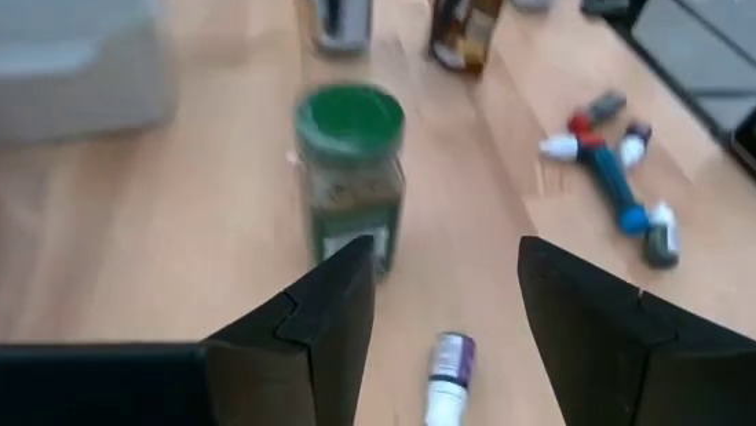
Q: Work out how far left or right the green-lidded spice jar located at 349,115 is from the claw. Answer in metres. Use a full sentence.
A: The left/right displacement of the green-lidded spice jar located at 349,115 relative to the tool tip is 0.035 m to the left.
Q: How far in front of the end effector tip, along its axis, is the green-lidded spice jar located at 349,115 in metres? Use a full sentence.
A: The forward offset of the green-lidded spice jar located at 349,115 from the gripper's fingertips along the tool axis is 0.082 m.
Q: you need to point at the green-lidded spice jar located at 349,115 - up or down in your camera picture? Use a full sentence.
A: Judging by the wrist camera, the tool tip reaches alignment with the green-lidded spice jar located at 349,115 by moving up.
